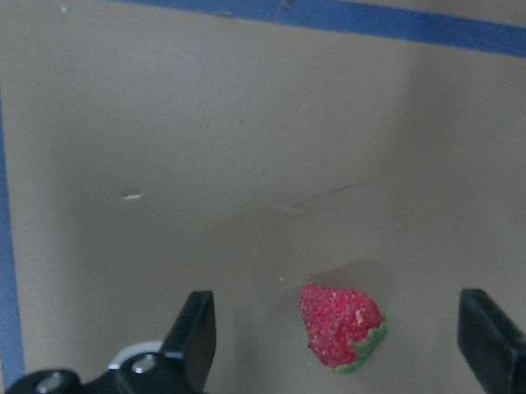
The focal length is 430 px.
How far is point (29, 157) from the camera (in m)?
0.157
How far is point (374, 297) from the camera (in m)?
0.186
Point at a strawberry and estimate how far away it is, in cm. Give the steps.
Position in the image: (345, 322)
Opposite edges: (334, 369), (346, 289)
Span in the image = √((346 − 334)² + (369 − 289)²) = 81 px
Physical span ≈ 3.0 cm
Distance = focal length × physical span / span in the image = 430 × 3.0 / 81 = 15.9 cm
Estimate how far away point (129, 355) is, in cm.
18.2
